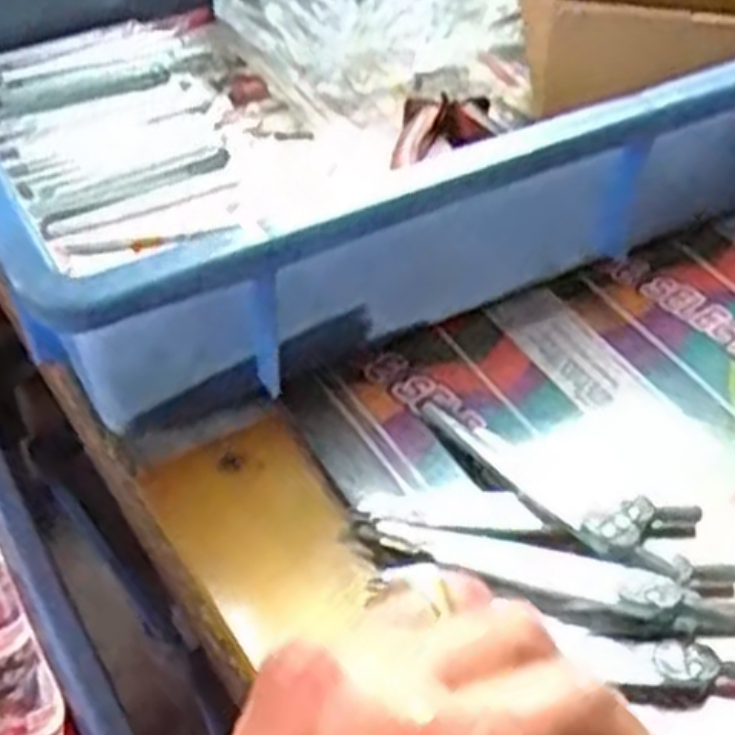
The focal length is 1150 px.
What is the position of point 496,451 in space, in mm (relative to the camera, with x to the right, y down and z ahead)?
(44, 29, 388)

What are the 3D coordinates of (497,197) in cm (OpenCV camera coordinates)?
(4.4, -5.7, 39.2)

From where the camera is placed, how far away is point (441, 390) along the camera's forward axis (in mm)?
410

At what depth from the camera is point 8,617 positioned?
531 millimetres

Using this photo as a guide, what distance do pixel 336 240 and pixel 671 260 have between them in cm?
16.6

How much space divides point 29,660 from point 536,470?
269mm

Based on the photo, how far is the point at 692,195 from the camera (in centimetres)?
46.1

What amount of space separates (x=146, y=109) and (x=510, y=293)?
0.192 m

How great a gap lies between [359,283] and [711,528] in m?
0.140

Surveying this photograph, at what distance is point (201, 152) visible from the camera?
19.35 inches

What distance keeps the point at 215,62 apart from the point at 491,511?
28.8cm

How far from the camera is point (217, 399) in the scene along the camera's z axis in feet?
1.293

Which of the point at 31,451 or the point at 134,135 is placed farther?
the point at 31,451

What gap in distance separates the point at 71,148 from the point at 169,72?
6.0 cm

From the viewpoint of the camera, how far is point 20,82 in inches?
20.86

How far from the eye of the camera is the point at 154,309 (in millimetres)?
341

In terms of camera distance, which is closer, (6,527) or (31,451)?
(6,527)

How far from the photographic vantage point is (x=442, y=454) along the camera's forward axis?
15.34 inches

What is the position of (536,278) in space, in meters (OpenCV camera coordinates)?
(0.065, -0.034, 0.444)

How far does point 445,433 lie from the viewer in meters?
0.395

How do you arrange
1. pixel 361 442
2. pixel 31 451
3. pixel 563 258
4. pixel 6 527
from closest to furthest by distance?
pixel 361 442 < pixel 563 258 < pixel 6 527 < pixel 31 451

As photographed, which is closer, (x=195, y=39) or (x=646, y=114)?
(x=646, y=114)

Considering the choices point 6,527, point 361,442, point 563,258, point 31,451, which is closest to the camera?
point 361,442
